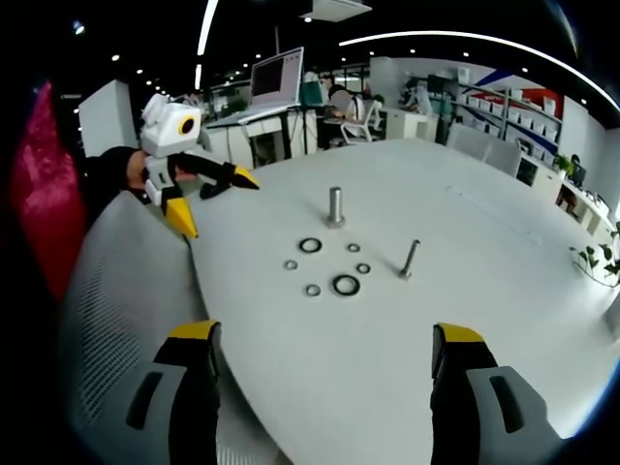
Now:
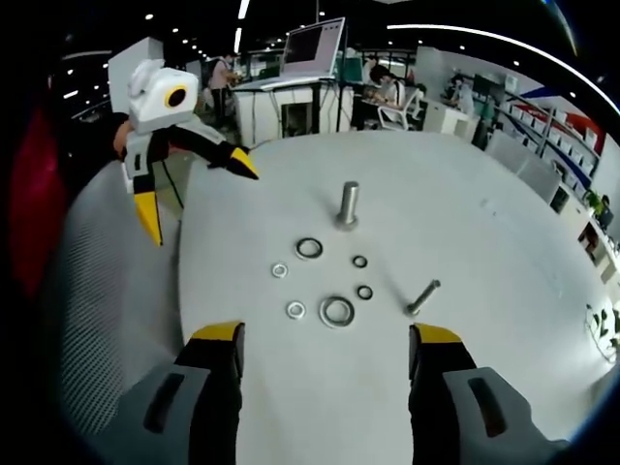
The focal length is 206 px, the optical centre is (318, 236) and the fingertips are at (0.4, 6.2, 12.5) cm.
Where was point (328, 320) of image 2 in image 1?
[340, 292]
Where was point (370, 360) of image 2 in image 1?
[381, 316]
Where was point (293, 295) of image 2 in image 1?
[307, 281]
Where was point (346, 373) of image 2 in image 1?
[364, 329]
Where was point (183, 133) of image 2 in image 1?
[190, 158]
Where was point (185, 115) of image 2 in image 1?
[192, 143]
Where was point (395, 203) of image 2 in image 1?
[373, 202]
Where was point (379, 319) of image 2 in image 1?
[379, 285]
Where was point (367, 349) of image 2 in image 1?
[376, 308]
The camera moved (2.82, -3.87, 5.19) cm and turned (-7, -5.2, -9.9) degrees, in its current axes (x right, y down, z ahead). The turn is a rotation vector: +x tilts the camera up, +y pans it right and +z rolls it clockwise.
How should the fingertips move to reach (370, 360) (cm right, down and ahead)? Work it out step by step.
Same point in image 1: (381, 316)
Lens distortion: too large to triangulate
Depth ≈ 16.0 cm
Right of the camera ≈ 4.8 cm
Down from the camera ≈ 11.4 cm
Offset = (right, down, depth) - fingertips = (4.8, 11.4, 16.0) - (0.4, 6.2, 12.5) = (4.4, 5.2, 3.5) cm
Would the fingertips close on that exact spot? no
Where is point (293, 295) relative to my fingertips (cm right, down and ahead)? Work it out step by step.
Same point in image 1: (307, 281)
Lens distortion: small
Without the rotation = (307, 281) rotated by (7, 5.2, 9.9) degrees = (320, 254)
Shift in y = 254 - 295 = -41 px
Pixels from centre = 254 - 236 = 18 px
Depth = (focal length * move down - pixels from centre * move ahead) / shift = (206 * (-3.87) - 18 * 5.19) / (-41) = (-797.22 - 93.42) / (-41) = -890.64 / (-41) = 21.7 cm
Right of the camera ≈ -2.8 cm
Down from the camera ≈ 6.5 cm
Offset = (right, down, depth) - fingertips = (-2.8, 6.5, 21.7) - (0.4, 6.2, 12.5) = (-3.2, 0.3, 9.2) cm
Would the fingertips close on that exact spot? no
